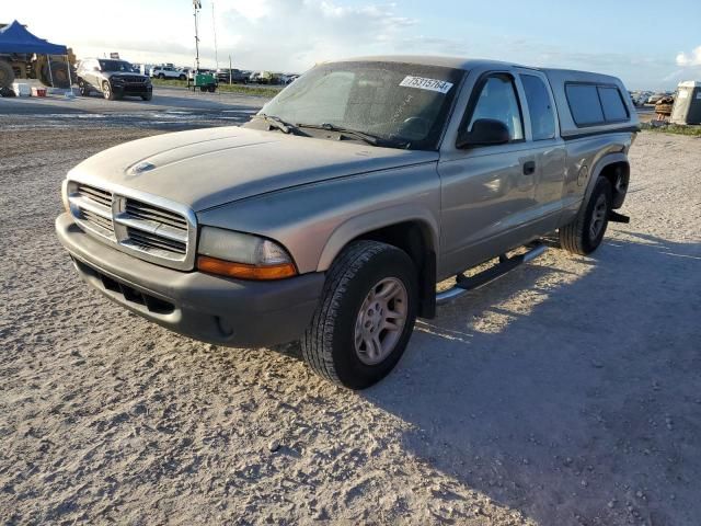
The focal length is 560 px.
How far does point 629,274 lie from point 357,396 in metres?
3.52

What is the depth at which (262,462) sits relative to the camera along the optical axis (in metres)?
2.56

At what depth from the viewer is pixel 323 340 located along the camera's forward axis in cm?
286

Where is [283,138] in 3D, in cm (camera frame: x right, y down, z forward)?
(-44, -81, 363)

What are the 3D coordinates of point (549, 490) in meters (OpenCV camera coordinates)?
(0.88, 1.01, 2.48)

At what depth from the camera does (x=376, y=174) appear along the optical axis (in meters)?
3.07

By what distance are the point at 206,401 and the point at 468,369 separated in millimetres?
1575

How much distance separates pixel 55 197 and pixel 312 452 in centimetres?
571

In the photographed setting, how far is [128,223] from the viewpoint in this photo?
284 cm

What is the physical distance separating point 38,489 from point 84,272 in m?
1.31

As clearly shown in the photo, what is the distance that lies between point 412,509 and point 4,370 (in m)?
2.36

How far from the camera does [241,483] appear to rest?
243 cm

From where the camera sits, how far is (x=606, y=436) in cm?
288

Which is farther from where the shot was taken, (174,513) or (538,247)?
(538,247)

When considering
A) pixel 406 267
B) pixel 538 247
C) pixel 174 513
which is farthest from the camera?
pixel 538 247

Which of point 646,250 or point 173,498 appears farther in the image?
point 646,250

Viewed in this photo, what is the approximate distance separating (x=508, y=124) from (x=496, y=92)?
256mm

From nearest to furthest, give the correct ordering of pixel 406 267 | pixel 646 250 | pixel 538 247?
pixel 406 267 → pixel 538 247 → pixel 646 250

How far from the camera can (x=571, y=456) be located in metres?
2.71

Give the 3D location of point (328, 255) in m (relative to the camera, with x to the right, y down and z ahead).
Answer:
(-0.11, -0.03, 2.72)

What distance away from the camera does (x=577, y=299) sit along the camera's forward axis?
4695 millimetres

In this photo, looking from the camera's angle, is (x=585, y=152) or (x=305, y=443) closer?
(x=305, y=443)

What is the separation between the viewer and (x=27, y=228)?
564cm
